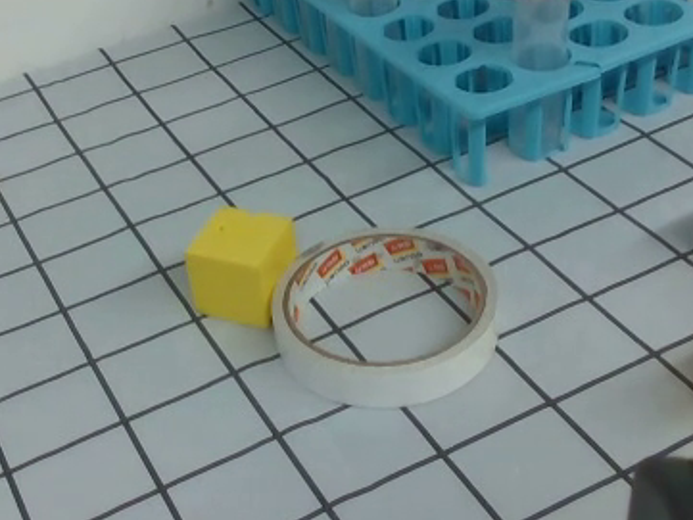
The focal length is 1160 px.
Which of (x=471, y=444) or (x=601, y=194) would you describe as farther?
(x=601, y=194)

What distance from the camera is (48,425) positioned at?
0.455 metres

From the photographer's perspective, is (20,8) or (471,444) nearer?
(471,444)

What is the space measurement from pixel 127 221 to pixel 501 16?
8.44 inches

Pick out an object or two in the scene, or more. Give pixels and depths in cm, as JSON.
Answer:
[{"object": "tape roll", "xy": [373, 269], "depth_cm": 51.9}]

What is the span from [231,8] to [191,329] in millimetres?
312

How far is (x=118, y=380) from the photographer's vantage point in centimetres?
47.3

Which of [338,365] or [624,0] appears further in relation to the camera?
[624,0]

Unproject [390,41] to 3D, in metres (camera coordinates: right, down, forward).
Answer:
(0.022, -0.110, 0.589)

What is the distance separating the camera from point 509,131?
57.8cm

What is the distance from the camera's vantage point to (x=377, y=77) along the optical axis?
0.627 metres

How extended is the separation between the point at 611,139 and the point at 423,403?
0.209 m

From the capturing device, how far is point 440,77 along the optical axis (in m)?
0.553

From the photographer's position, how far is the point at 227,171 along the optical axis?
0.593m

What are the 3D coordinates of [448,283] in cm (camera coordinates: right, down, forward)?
(4.4, 1.0, 50.7)

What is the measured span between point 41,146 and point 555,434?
0.329 metres

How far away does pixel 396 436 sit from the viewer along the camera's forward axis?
17.32 inches

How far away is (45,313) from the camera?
51.0cm
